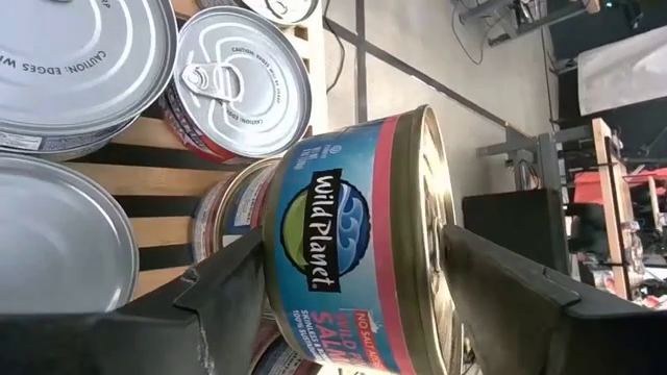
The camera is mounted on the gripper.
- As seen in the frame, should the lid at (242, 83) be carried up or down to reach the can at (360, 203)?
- Down.
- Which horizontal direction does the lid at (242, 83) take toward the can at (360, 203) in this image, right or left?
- Right.
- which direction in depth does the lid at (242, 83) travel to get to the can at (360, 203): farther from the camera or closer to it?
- Closer.
